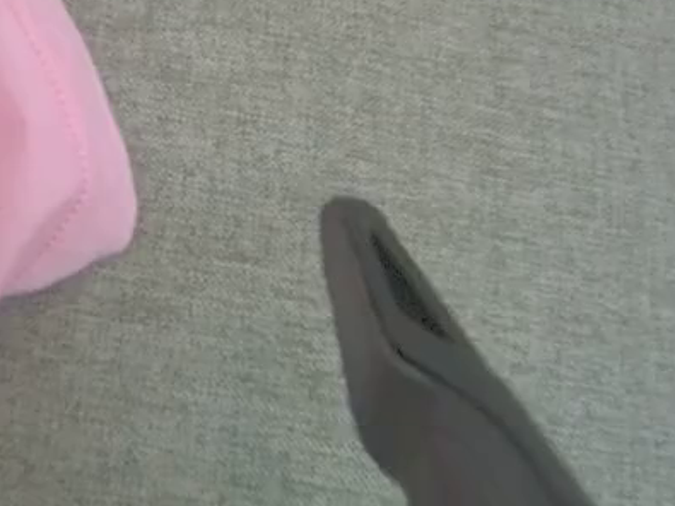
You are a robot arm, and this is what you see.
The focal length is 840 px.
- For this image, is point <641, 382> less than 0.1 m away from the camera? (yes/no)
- no
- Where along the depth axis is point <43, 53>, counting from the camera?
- Close to 0.123 m.
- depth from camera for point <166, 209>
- Approximately 0.142 m.
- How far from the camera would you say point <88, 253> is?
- Close to 0.135 m.
